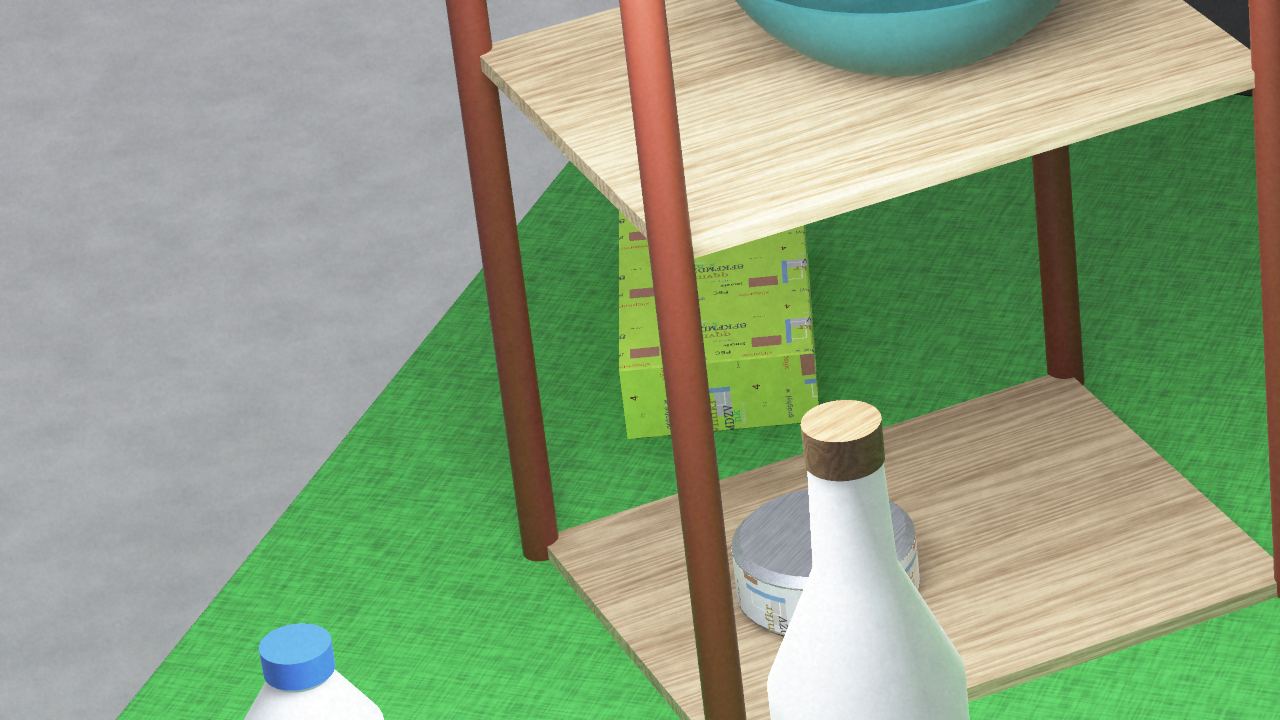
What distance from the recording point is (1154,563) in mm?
2156

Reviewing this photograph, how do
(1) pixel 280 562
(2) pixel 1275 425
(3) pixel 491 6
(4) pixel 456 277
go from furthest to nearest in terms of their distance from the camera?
(3) pixel 491 6 → (4) pixel 456 277 → (1) pixel 280 562 → (2) pixel 1275 425

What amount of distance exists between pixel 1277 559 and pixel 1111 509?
10.4 cm

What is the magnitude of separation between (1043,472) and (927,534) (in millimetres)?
74

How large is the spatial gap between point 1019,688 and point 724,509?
20.7 cm

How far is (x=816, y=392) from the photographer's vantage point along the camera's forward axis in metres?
2.303

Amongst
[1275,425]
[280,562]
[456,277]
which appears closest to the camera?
[1275,425]

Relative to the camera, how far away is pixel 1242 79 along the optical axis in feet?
6.561

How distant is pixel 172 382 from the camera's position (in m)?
3.746

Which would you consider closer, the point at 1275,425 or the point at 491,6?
the point at 1275,425

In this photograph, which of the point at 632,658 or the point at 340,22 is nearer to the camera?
the point at 632,658

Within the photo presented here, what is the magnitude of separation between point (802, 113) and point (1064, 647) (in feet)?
0.922

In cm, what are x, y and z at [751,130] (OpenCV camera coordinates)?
(4.8, -9.9, 200.3)

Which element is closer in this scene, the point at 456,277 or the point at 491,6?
the point at 456,277

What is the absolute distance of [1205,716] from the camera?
2.060 meters

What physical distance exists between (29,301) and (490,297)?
1786 mm

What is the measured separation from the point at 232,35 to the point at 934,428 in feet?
6.903

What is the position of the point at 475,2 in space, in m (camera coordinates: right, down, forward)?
(-0.073, -0.160, 2.081)

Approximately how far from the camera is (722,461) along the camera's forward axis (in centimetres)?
228.9

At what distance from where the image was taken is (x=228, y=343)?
3.792 m

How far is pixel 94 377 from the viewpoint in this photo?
3767 mm

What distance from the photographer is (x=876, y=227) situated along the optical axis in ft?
8.131

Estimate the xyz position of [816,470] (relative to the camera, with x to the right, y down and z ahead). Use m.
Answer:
(0.065, 0.041, 1.724)
